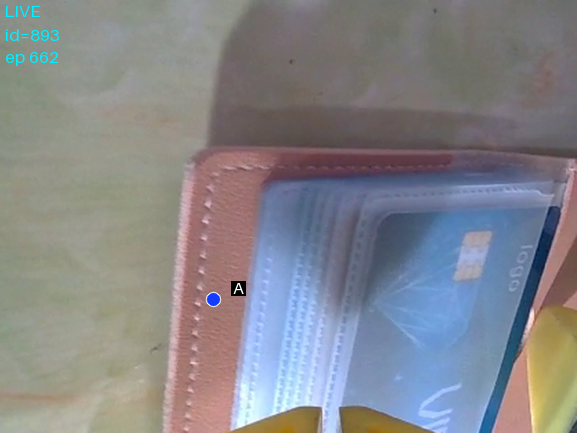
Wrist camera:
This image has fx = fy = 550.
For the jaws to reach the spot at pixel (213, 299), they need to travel 21 millimeters to the left, 13 millimeters up and 11 millimeters forward.
